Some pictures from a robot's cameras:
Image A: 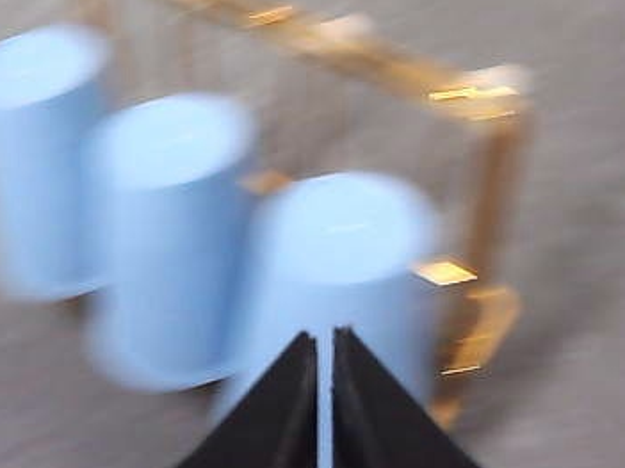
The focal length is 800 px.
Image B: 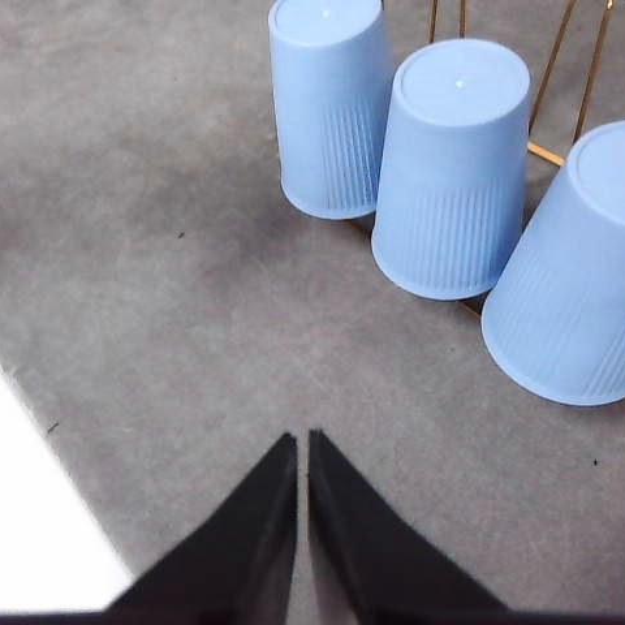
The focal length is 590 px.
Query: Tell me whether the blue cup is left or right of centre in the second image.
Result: right
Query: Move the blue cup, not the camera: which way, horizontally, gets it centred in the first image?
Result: right
